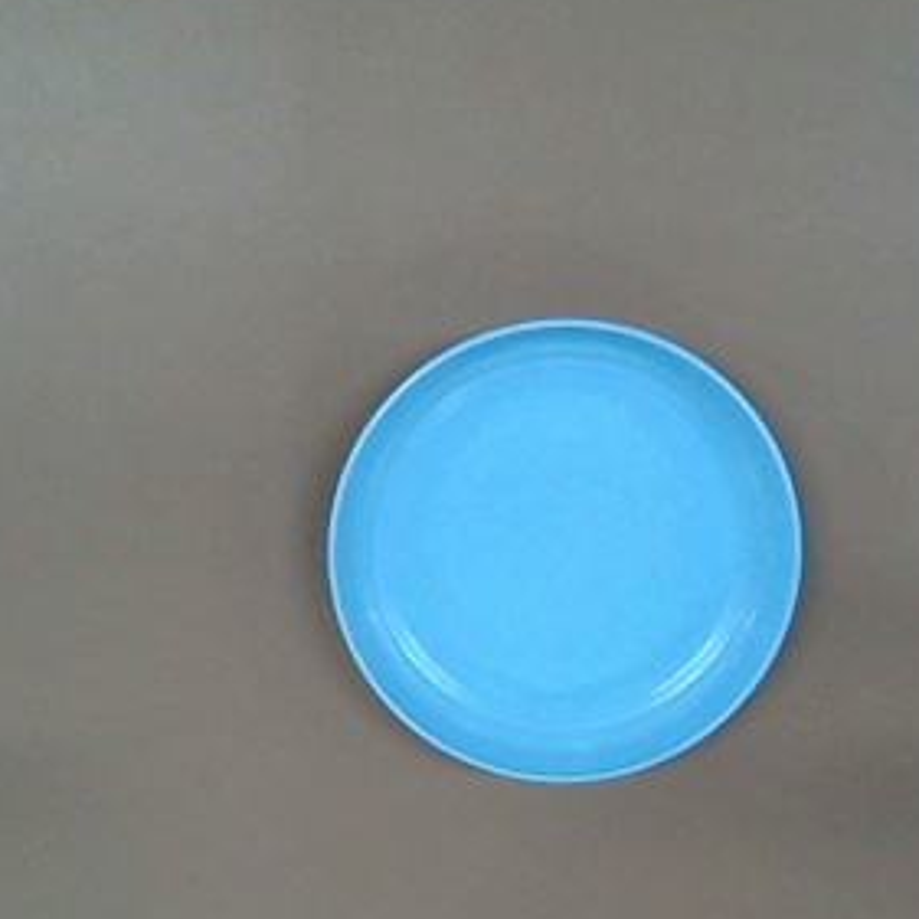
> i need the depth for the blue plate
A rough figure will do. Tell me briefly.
It's 547mm away.
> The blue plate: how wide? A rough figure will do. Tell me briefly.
Approximately 198mm.
